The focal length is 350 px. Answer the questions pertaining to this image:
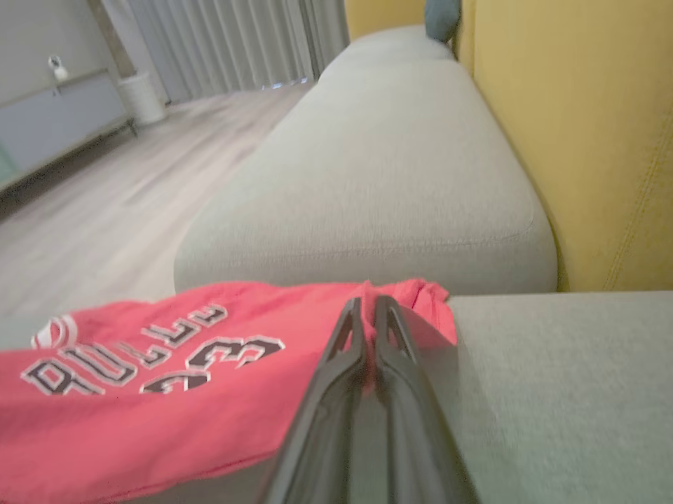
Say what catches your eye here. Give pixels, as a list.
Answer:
- garment (92, 392)

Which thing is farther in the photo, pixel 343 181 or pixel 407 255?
pixel 343 181

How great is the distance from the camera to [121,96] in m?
2.79

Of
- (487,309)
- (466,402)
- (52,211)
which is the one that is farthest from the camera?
(52,211)

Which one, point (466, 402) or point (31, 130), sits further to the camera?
point (31, 130)

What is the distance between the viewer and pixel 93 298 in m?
1.13

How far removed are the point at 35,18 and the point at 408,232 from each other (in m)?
3.40

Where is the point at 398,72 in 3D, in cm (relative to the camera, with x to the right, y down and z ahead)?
(19.9, -57.0, 112.6)

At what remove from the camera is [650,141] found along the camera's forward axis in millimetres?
282

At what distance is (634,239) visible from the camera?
0.33 m

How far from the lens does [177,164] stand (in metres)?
2.08

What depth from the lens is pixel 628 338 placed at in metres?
0.22

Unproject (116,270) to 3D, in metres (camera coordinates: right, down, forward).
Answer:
(-0.755, 0.066, 1.244)

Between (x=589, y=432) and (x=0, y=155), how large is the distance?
2.69 meters

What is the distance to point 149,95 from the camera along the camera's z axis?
308.3 cm

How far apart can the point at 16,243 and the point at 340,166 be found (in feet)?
5.92

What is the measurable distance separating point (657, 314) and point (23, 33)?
3559 mm

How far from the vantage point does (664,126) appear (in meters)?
0.27
